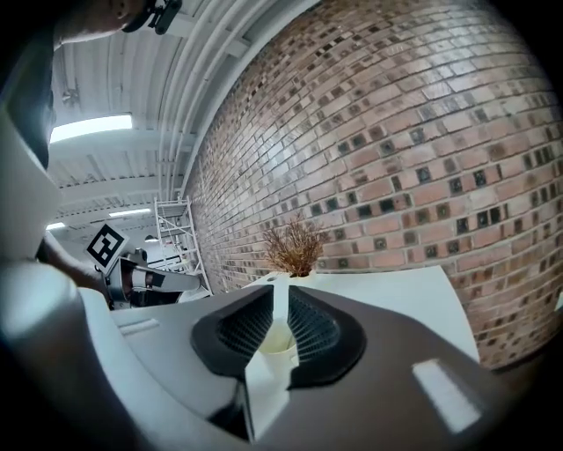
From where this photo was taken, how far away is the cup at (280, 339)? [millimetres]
259 millimetres

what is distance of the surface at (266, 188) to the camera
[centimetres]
74 centimetres

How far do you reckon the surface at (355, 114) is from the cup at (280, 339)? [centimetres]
74 centimetres

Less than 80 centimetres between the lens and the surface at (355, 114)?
yep

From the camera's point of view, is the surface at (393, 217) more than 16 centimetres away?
yep

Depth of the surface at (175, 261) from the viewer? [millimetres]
2623 millimetres

